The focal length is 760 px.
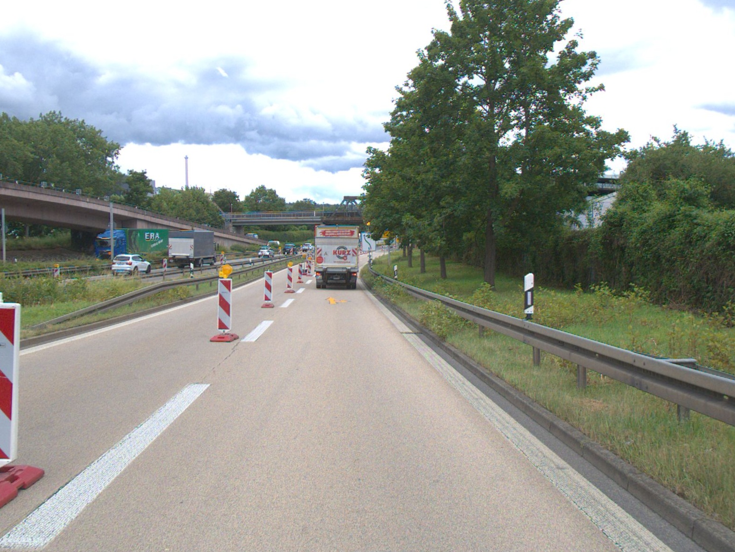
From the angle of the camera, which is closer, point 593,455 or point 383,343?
point 593,455

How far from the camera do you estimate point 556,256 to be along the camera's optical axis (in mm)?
34984

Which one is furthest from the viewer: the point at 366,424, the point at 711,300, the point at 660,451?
the point at 711,300

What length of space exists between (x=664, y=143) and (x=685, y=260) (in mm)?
26861

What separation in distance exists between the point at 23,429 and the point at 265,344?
32.9ft

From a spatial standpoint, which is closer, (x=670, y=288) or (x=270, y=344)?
(x=270, y=344)

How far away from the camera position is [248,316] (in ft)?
76.5

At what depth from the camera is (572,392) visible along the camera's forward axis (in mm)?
8465

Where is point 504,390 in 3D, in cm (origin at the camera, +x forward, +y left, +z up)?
(981, -177, -140)

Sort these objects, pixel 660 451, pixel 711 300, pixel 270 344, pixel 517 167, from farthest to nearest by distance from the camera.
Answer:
pixel 517 167 > pixel 711 300 > pixel 270 344 > pixel 660 451

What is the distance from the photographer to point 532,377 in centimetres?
974

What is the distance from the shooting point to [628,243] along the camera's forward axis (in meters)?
25.0

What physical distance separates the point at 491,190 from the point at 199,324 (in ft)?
49.0

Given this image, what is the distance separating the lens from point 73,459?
6.10 m

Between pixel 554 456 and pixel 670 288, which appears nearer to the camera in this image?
pixel 554 456

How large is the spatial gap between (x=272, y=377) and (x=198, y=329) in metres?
8.19

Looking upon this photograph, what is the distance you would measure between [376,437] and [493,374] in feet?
12.8

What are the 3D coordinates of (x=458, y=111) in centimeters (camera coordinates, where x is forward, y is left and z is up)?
(3293, -393, 679)

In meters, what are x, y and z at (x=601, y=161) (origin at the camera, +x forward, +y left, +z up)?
(30.06, -9.16, 4.29)

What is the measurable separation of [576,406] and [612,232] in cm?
1941

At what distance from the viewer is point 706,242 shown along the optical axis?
1938 centimetres

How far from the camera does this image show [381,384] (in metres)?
10.4

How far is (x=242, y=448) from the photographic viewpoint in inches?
263
